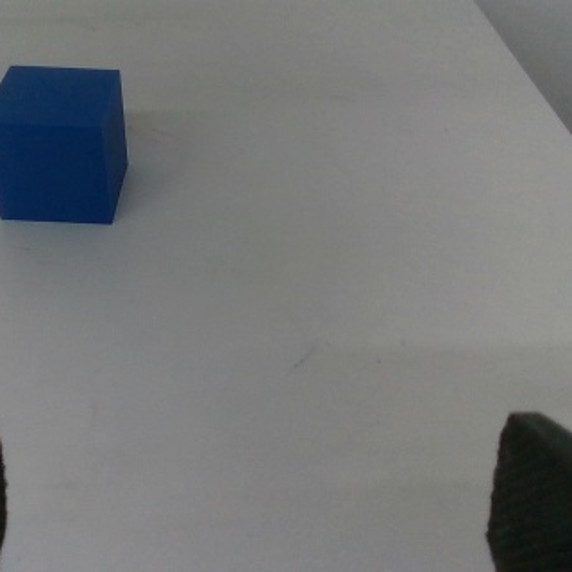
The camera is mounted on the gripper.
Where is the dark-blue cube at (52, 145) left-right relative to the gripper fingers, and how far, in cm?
7.2 left

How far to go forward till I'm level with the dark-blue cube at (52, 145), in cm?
23.4

